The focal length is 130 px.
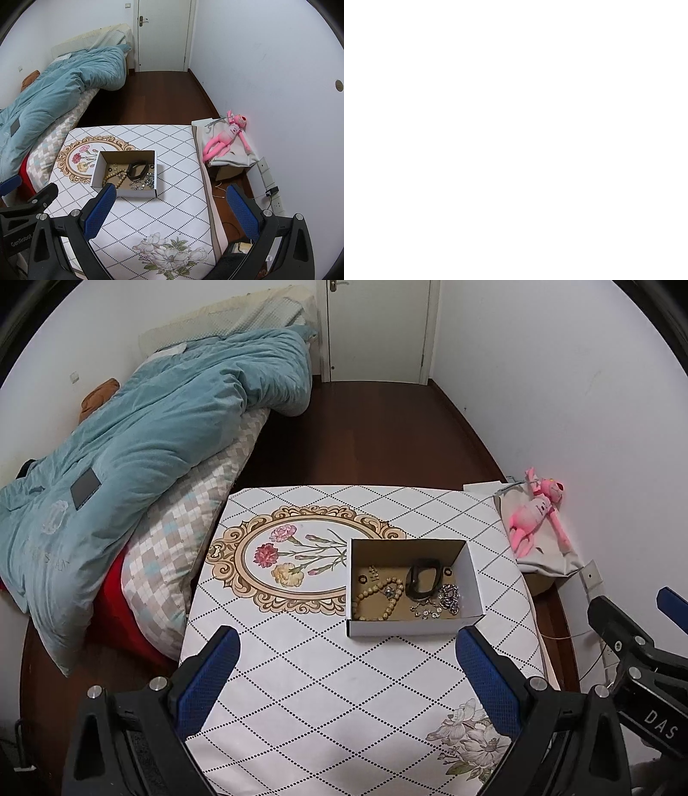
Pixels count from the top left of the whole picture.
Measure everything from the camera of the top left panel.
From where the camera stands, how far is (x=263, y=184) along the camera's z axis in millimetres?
637

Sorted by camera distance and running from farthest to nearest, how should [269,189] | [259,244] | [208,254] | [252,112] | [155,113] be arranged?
1. [155,113]
2. [252,112]
3. [269,189]
4. [208,254]
5. [259,244]

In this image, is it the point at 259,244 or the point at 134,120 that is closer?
the point at 259,244

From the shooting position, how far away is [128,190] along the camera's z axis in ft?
1.007

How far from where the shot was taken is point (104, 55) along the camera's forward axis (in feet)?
3.442

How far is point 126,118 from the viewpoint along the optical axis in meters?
1.232

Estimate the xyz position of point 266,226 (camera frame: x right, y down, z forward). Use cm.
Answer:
(5.5, 4.6, 5.1)

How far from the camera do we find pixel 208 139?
850mm

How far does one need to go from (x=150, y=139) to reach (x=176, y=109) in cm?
95.5

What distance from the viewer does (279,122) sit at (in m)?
0.500

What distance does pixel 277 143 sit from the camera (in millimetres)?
526

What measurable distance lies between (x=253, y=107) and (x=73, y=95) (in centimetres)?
106.6

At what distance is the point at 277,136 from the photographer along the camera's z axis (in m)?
0.522

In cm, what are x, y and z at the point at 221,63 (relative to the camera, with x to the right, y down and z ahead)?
(46.7, -75.9, 97.3)

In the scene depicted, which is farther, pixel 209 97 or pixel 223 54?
pixel 209 97

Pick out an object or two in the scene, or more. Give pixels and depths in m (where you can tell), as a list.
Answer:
- pink plush toy (228, 136): 0.816 m
- teal quilt (53, 95)
- patterned table (172, 172): 0.418 m
- power strip (275, 194): 0.523 m
- wooden bead bracelet (112, 175)
- white cardboard box (97, 166): 0.340 m

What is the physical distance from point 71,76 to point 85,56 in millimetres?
1025

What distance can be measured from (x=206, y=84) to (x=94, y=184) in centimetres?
157.1
